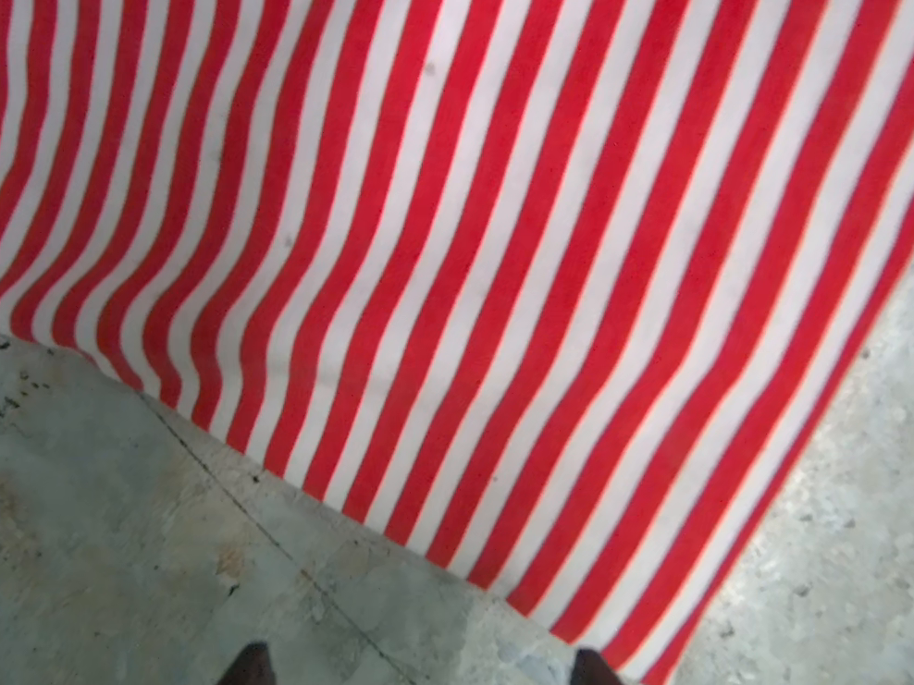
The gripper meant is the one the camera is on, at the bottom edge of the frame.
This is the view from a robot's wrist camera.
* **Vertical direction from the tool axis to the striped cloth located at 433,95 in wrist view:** up
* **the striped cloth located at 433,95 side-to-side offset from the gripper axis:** right: 0.4 centimetres
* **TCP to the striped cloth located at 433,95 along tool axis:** 6.1 centimetres
